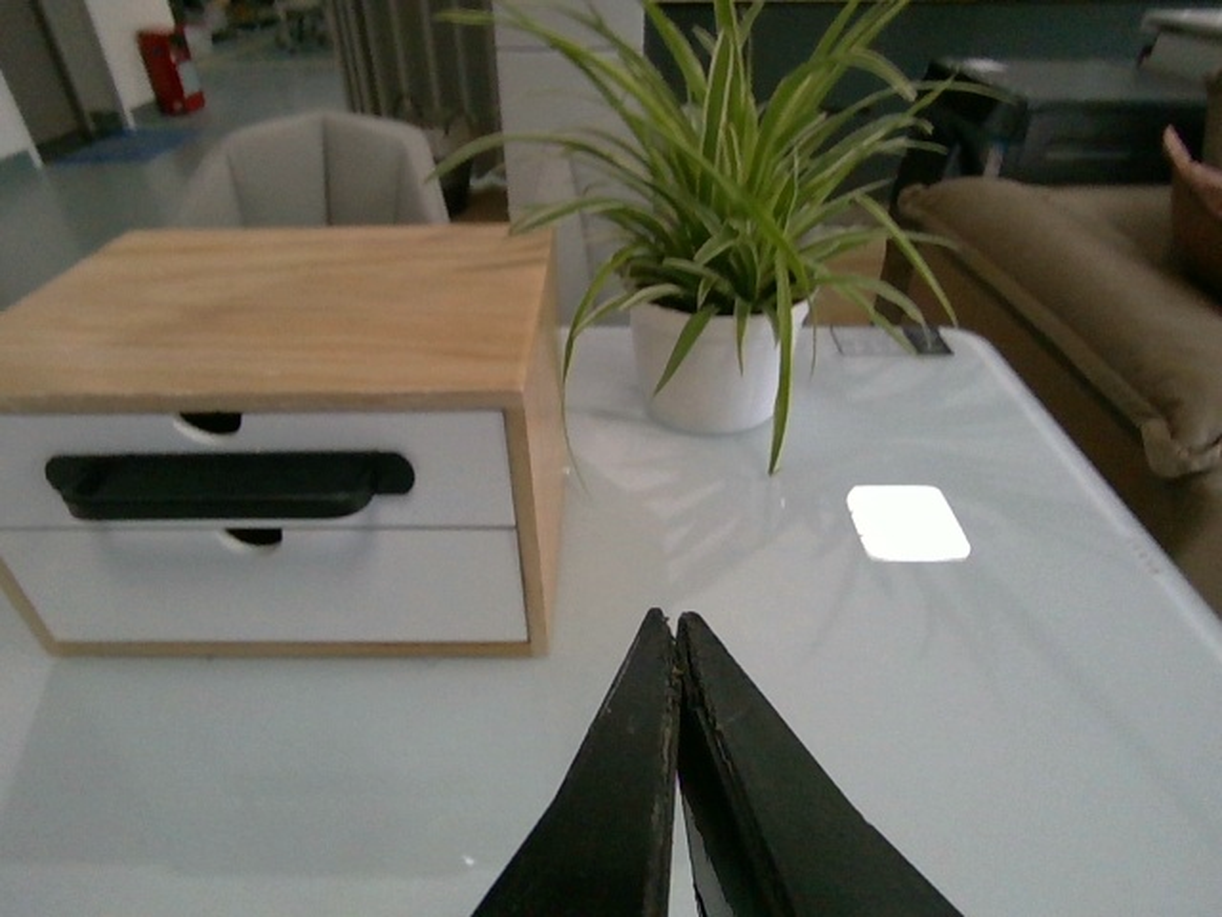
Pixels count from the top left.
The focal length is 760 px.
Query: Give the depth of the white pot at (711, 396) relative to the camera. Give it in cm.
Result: 70.7 cm.
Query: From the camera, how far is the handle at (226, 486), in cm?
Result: 40.8 cm.
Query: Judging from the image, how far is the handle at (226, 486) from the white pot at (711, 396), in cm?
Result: 43.0 cm.
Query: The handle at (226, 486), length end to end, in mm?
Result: 193 mm.
